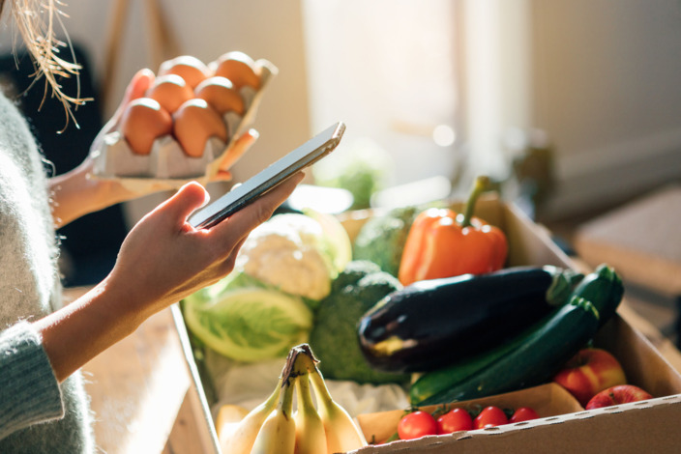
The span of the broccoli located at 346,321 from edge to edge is 0.108 m.
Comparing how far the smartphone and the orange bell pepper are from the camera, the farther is the orange bell pepper.
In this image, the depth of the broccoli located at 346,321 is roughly 0.879 m.
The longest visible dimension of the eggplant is 0.198 m.
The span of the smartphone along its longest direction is 0.122 m.
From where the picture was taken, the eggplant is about 0.821 m away.
